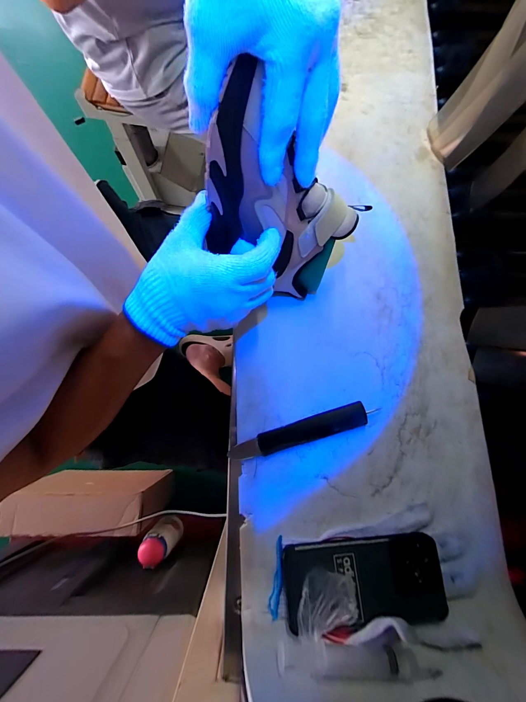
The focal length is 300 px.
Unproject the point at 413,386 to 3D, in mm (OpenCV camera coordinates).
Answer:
(187, 44, 369)

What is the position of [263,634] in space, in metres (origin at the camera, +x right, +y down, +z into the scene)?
(0.000, 0.285, 0.298)

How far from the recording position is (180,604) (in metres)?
0.56

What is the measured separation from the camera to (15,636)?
46.8cm

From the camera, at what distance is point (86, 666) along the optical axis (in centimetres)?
42.2

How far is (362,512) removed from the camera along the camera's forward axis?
1.112ft

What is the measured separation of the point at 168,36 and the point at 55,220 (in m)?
0.61

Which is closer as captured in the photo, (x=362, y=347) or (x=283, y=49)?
(x=283, y=49)

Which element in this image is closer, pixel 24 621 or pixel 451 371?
pixel 451 371

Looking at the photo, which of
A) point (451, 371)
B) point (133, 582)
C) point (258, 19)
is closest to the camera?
point (258, 19)

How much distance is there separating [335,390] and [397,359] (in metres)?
0.09

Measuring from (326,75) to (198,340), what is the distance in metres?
0.86

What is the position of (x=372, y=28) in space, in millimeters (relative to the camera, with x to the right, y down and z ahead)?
(176, -516, 476)

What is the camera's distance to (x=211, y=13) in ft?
0.60

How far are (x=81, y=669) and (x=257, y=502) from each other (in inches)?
14.74

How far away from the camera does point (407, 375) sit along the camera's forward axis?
1.222 feet

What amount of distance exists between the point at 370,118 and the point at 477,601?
62.9cm

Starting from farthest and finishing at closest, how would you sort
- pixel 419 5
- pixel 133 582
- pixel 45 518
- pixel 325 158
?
pixel 45 518
pixel 133 582
pixel 419 5
pixel 325 158

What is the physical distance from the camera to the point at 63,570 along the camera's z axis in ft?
2.28

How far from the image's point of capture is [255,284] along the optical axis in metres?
0.28

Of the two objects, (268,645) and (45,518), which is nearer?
(268,645)

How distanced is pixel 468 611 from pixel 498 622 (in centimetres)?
3.0

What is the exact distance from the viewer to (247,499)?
1.135ft
